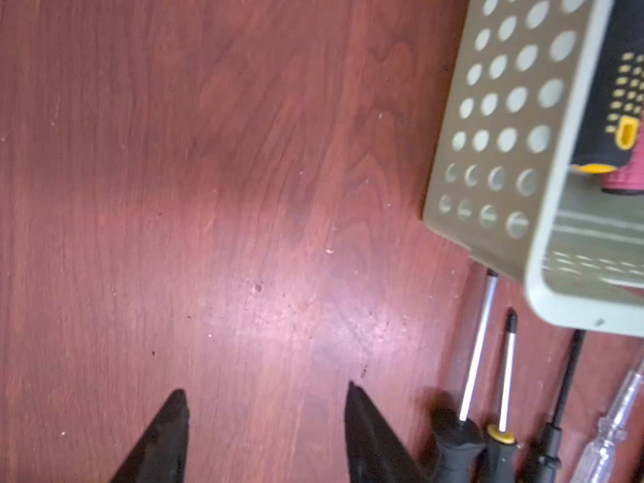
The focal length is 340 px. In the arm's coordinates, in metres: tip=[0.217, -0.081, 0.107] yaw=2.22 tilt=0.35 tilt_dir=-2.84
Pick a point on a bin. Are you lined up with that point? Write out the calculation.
Bin: pixel (502, 65)
Going straight down, the gripper lands at: (249, 272)
Error right in the image ~ 0.104 m
Error up in the image ~ 0.096 m
Image right, in the arm's axes = (cos(yaw), sin(yaw)) = (cos(2.22), sin(2.22)) = (-0.605, 0.797)
Image up, in the arm's axes = (-sin(yaw), cos(yaw)) = (-0.797, -0.605)
Move = error right * image right + error up * image up = 0.104 * (-0.605, 0.797) + 0.096 * (-0.797, -0.605) = (-0.139, 0.025) m
New position = tip + move = (0.217, -0.081) + (-0.139, 0.025) = (0.078, -0.056) m
Distance to move = sqrt((-0.139)**2 + 0.025**2) = 0.141 m
Lined up (within 0.02 m)? 0.141 >= 0.02, so no
